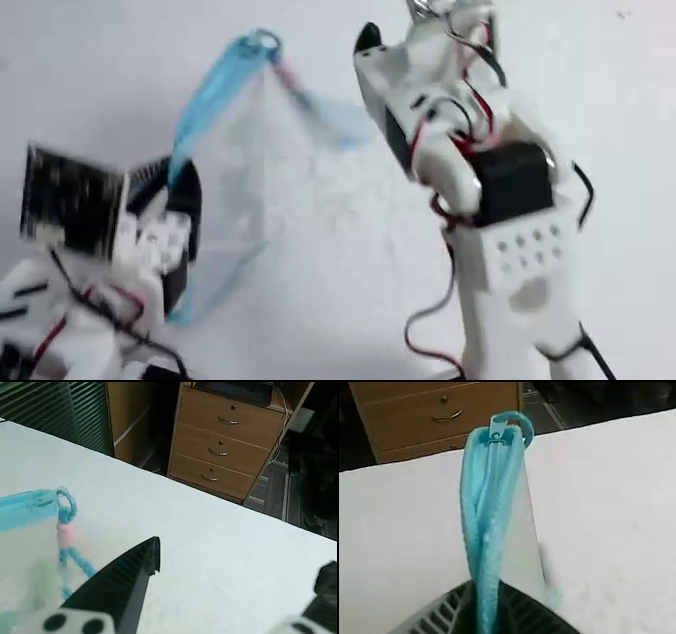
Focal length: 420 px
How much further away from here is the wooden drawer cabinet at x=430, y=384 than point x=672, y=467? ~29 in
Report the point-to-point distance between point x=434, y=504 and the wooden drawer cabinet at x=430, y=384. ~34 in
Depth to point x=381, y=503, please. ~18 in
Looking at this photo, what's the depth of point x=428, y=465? ~19 in
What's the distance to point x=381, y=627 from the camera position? ~14 in
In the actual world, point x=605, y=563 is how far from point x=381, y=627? ~8 in
